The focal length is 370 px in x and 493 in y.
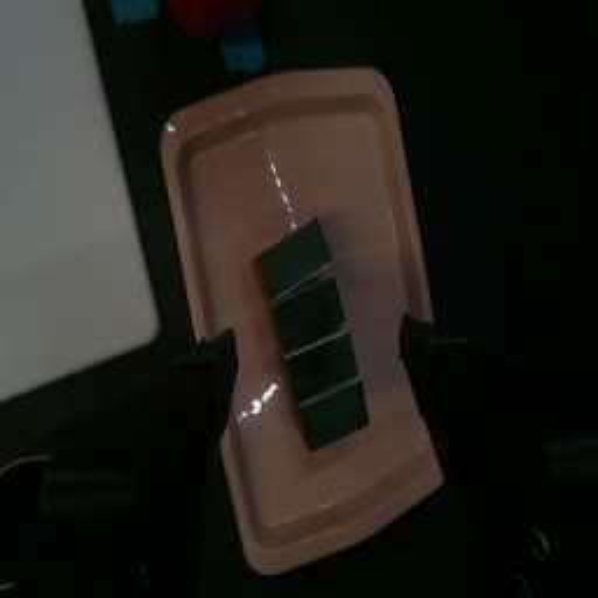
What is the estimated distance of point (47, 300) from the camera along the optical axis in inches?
8.14

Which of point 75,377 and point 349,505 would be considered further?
point 349,505

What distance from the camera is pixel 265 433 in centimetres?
23.7

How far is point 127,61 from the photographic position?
0.219 meters

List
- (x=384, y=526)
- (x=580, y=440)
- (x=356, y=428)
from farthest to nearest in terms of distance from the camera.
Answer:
(x=384, y=526) → (x=356, y=428) → (x=580, y=440)

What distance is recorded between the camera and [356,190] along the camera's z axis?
25.1 cm

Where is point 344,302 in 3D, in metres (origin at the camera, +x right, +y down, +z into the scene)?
(0.029, 0.001, 0.249)

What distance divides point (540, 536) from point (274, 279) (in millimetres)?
156

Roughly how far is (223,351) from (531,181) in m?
0.279

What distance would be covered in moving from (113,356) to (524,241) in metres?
0.303

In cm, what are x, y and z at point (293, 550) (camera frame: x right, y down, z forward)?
(-0.5, 12.0, 23.3)

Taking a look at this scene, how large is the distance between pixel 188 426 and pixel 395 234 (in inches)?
7.73

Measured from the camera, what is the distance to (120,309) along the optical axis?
21.6 cm

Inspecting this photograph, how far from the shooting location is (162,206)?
0.734ft

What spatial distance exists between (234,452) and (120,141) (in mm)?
158

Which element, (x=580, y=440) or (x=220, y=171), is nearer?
(x=580, y=440)

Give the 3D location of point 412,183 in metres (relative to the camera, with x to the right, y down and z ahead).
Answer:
(0.080, -0.063, 0.262)

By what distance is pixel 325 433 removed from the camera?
20.7 centimetres

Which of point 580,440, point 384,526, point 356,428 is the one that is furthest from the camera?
point 384,526

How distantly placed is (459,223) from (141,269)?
0.223 meters

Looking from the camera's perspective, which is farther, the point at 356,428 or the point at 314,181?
the point at 314,181

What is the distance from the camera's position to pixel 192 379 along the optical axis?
10.2cm

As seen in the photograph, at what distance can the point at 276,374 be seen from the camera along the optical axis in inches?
9.42
